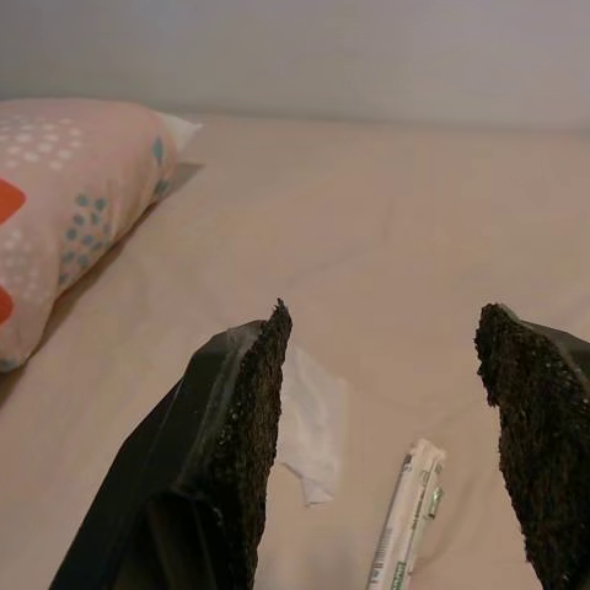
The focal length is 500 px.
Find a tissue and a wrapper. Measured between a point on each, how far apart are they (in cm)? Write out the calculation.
Tissue: at (309, 423), depth ≈ 45.3 cm
Wrapper: at (406, 524), depth ≈ 38.0 cm
Gap in the image plane ≈ 9.7 cm
Depth gap = 45.3 − 38.0 = 7.3 cm
Distance = √(gap in the image plane² + depth gap²) = √(9.7² + 7.3²) = 12.1 cm
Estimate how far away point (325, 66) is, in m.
0.89
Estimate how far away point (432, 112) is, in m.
0.91
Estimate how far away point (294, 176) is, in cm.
79.7
